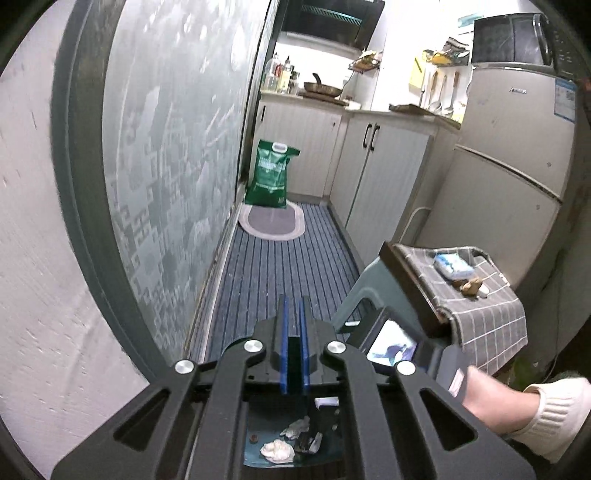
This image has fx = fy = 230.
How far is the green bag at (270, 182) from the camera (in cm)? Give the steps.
Physical size ≈ 41.9 cm
Edges: (264, 206), (280, 143)
Apparent size = √((280 − 264)² + (206 − 143)²) = 65 px
Depth = focal length × physical size / apparent size = 230 × 41.9 / 65 = 148.3 cm
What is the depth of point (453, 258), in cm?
33.0
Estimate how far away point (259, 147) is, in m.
1.32
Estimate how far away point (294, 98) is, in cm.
121.1
